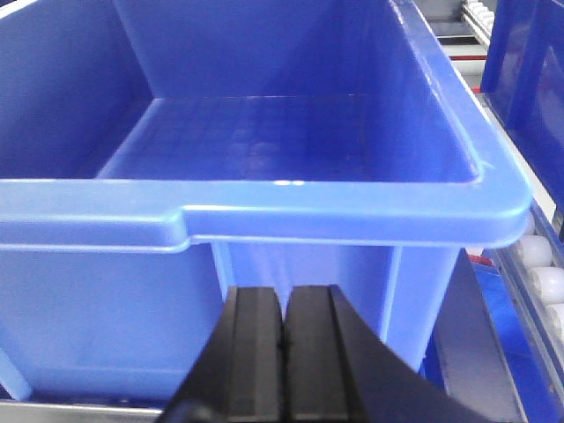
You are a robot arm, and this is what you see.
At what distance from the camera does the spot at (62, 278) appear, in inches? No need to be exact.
~8 in.

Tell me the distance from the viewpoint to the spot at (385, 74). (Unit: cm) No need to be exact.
~37 cm.

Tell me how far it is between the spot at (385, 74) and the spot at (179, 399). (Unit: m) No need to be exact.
~0.34 m.

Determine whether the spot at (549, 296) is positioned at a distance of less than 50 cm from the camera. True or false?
True.

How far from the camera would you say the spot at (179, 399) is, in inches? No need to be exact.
~3 in.

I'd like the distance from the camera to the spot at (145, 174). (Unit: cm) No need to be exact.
~47 cm.

